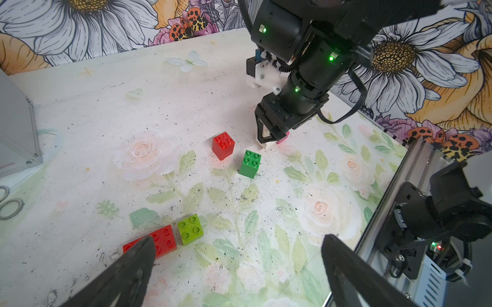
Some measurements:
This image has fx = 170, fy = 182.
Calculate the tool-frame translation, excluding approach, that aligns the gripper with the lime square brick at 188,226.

Left: 0.077m / down: 0.125m

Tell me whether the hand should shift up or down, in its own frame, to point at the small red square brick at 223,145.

Down

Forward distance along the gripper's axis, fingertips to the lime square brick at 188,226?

0.118m

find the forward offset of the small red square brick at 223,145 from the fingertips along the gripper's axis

0.229m

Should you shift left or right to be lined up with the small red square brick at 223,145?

Left

